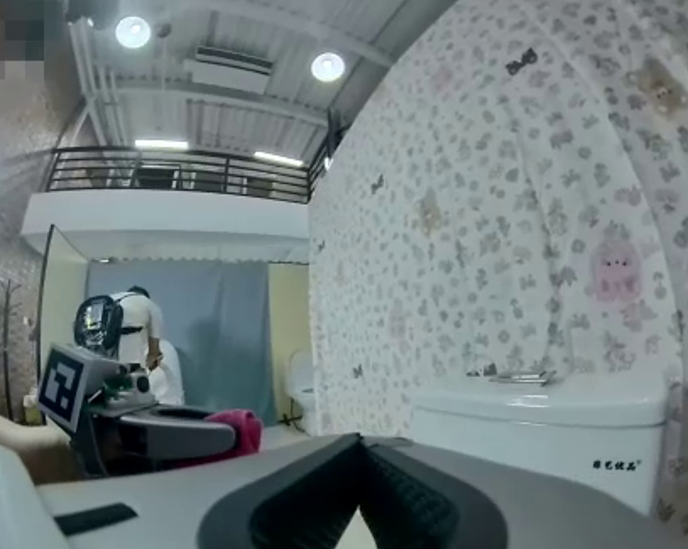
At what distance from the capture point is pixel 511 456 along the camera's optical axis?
22.0 centimetres

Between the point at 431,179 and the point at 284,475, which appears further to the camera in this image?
the point at 431,179

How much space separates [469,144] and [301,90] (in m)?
4.96

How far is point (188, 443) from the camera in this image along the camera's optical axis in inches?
6.45

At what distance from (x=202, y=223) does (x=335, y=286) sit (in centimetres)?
289.3

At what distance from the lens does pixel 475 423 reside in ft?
0.89

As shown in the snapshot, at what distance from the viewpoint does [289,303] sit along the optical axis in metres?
2.70

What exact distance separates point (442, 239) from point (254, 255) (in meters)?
3.22

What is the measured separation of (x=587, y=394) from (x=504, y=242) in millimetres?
377

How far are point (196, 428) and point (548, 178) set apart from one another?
653mm

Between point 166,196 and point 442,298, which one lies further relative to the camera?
point 166,196

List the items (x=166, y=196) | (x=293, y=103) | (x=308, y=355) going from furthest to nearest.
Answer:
(x=293, y=103)
(x=166, y=196)
(x=308, y=355)

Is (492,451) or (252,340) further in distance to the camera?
(252,340)

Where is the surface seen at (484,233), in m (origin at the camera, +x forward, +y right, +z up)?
(0.532, 0.314, 0.098)

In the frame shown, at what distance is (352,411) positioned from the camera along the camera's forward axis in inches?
40.74

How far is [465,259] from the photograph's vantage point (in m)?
0.57

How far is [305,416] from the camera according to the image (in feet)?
7.38

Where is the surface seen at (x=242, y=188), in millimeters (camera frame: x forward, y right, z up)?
(3817, -1566, 1355)

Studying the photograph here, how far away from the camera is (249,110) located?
4438 millimetres

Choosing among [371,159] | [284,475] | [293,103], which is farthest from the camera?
[293,103]

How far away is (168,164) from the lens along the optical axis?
3.48 m

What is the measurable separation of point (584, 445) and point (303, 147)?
228.23 inches

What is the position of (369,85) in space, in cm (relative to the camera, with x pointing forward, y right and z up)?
(412.6, 40.7, 341.8)
